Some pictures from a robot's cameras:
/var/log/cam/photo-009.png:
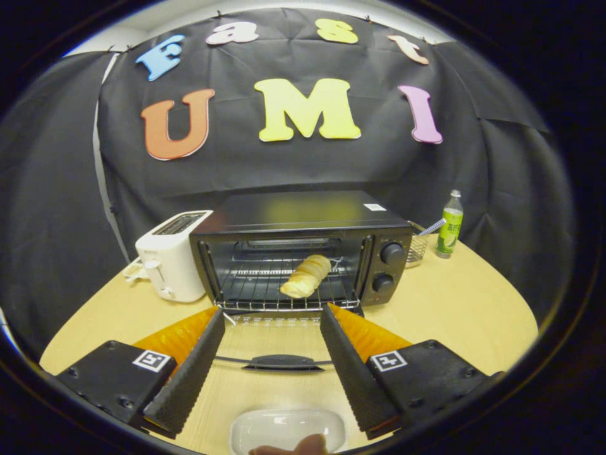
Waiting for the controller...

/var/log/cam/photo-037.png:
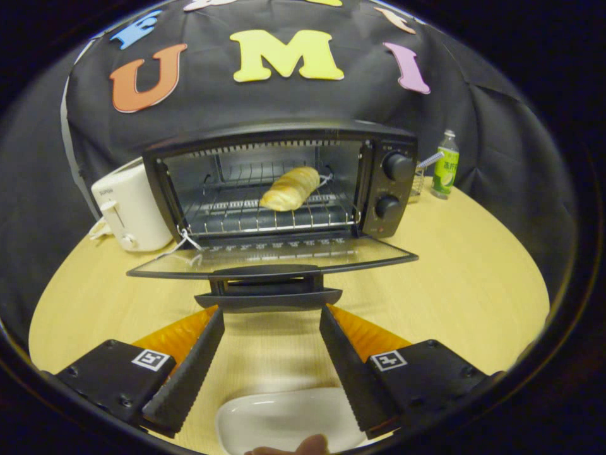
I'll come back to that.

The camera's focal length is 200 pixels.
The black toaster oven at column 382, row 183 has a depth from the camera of 0.236 metres.
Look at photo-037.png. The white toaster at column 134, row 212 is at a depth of 0.223 metres.
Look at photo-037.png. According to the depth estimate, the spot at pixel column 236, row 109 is 0.479 metres from the camera.
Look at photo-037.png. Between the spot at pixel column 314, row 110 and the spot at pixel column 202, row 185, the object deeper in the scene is the spot at pixel column 314, row 110.
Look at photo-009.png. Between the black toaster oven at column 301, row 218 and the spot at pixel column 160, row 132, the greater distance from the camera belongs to the spot at pixel column 160, row 132.
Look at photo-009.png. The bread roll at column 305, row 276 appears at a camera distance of 0.293 metres.
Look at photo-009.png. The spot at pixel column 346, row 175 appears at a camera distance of 0.643 metres.
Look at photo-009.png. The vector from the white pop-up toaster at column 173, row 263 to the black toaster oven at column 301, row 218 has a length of 0.230 metres.
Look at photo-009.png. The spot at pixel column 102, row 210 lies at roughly 0.534 metres from the camera.
